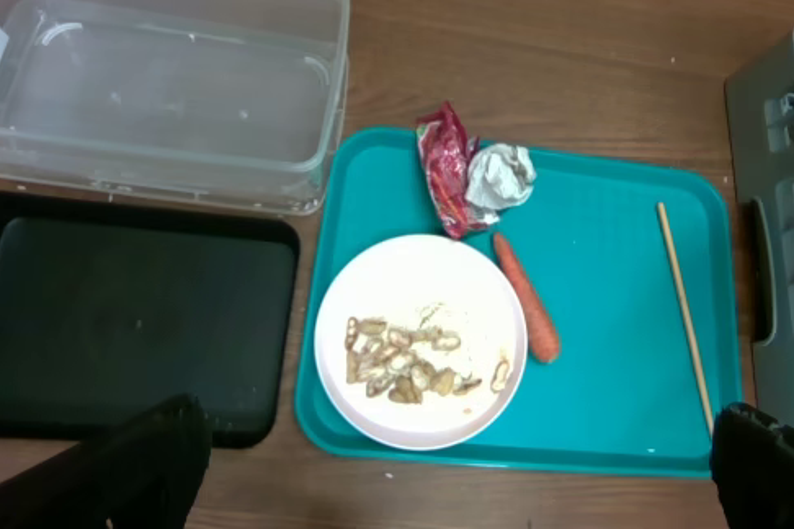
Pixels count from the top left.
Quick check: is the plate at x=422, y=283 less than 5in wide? nope
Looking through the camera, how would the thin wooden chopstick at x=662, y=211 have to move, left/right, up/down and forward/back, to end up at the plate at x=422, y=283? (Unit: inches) left 10in / down 3in / back 3in
